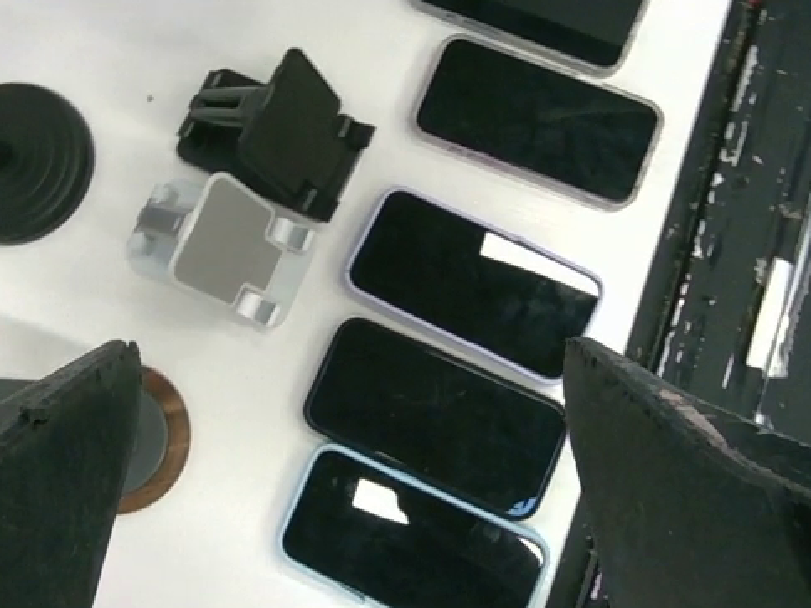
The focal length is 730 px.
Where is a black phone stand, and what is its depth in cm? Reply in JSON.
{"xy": [270, 133], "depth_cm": 39.6}
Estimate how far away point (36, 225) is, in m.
0.476
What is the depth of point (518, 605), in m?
0.413
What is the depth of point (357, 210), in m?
0.470
